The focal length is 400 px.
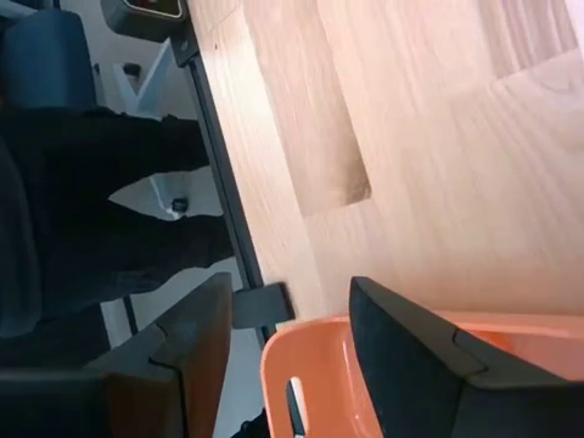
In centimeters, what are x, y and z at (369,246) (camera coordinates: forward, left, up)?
(21.5, -4.1, -1.5)

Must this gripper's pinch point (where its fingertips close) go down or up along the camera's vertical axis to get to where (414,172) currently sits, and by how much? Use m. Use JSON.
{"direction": "up", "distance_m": 0.042}

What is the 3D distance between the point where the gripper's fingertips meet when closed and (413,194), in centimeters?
11.0

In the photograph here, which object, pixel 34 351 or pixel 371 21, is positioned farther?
pixel 34 351

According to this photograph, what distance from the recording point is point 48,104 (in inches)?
39.80

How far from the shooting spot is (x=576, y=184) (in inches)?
6.36

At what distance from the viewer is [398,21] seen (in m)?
0.190

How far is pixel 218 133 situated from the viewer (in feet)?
0.879

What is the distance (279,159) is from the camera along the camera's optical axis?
0.241 meters

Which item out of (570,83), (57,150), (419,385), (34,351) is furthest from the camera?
(34,351)

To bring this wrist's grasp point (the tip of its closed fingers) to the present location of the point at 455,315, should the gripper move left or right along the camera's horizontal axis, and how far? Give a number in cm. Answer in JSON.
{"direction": "right", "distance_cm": 7.1}

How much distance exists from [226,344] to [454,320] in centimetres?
11.0

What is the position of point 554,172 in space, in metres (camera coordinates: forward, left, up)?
(0.165, -0.103, 0.018)

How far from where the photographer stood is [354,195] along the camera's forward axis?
21.6cm

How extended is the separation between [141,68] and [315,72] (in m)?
1.584

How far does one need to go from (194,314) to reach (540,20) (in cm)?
17.1

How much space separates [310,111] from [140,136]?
60.3 centimetres

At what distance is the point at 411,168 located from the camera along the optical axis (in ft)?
0.645

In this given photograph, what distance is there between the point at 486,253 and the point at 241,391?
1.468 metres

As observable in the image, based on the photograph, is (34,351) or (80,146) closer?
(80,146)

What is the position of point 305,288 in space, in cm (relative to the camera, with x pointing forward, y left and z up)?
(24.4, -0.8, -4.3)

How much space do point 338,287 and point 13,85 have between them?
52.14 inches

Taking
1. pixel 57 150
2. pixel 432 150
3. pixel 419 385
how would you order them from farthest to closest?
pixel 57 150
pixel 432 150
pixel 419 385

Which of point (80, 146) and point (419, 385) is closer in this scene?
point (419, 385)

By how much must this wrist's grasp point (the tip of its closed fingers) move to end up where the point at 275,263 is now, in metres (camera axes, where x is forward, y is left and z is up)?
(0.145, 0.011, -0.009)

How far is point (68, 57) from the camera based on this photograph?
0.962 meters

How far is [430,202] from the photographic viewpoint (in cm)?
19.4
